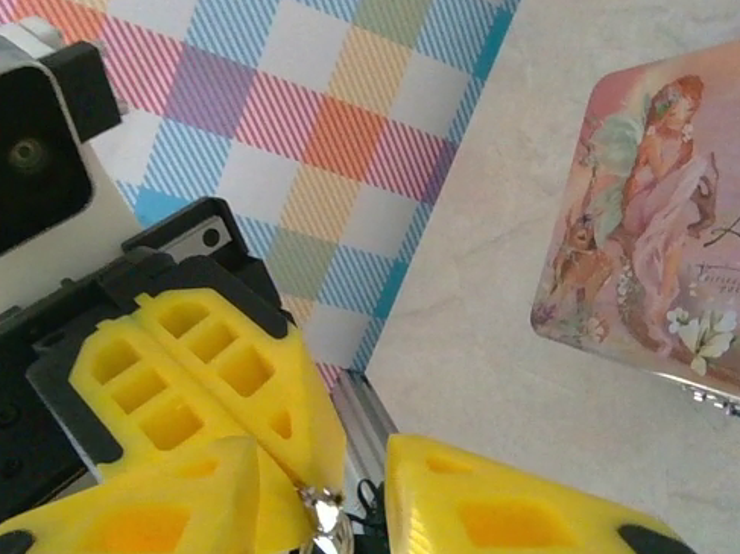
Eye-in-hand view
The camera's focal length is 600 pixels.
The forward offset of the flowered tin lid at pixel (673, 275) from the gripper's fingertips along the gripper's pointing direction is 20.1 cm.
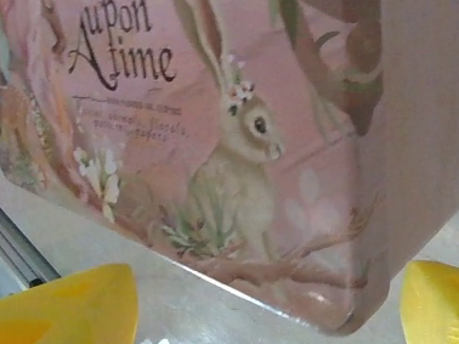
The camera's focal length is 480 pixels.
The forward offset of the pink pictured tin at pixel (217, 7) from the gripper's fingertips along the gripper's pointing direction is 5.7 cm.
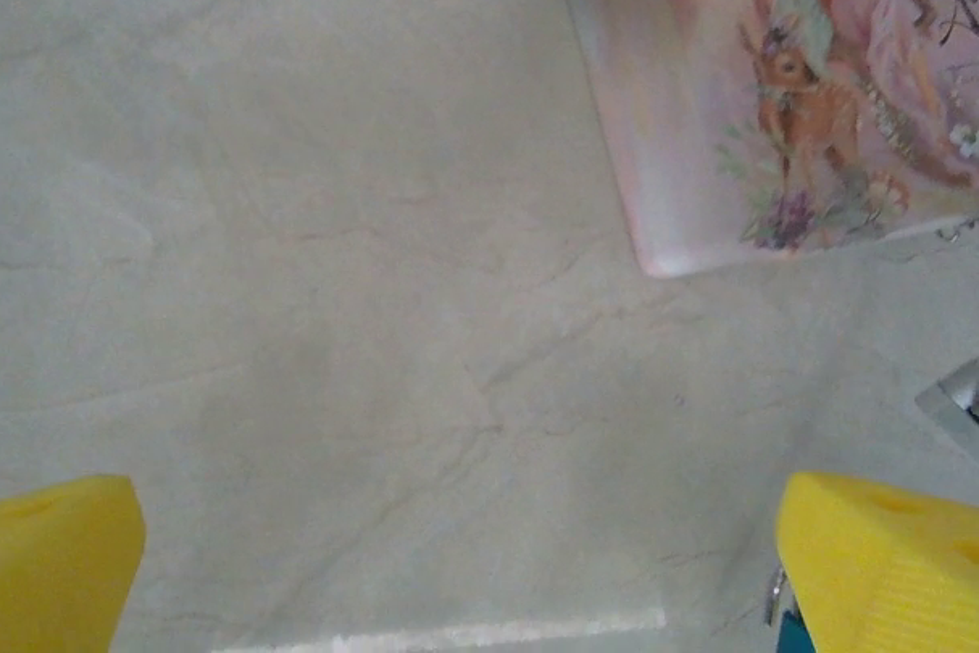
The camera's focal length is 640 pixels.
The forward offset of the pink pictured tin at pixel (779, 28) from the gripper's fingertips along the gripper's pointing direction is 17.4 cm.
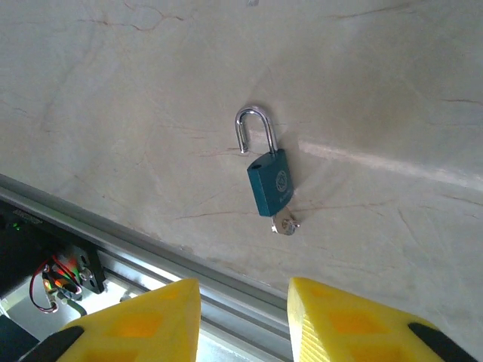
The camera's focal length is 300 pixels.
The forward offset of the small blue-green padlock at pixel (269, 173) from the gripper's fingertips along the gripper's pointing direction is 5.4 cm.
